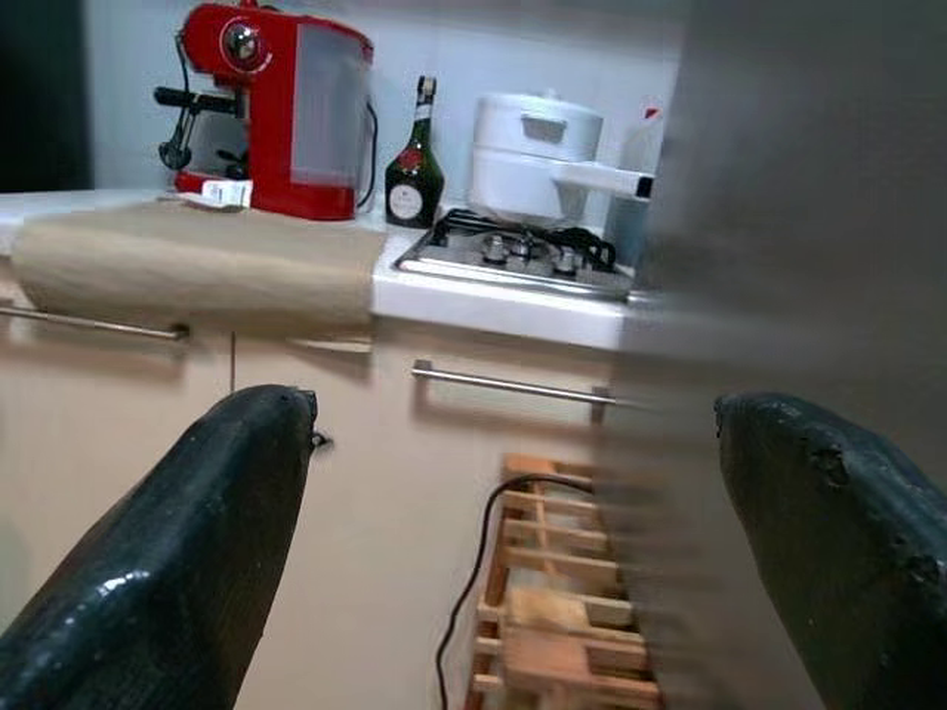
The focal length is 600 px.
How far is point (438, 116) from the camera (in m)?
1.015
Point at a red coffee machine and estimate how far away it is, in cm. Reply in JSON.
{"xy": [293, 70], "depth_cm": 82.5}
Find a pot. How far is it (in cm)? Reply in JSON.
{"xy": [534, 169], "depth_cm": 82.2}
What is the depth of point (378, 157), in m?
1.040
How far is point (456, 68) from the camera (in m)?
0.991
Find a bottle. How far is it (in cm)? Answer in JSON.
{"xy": [412, 176], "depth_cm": 94.7}
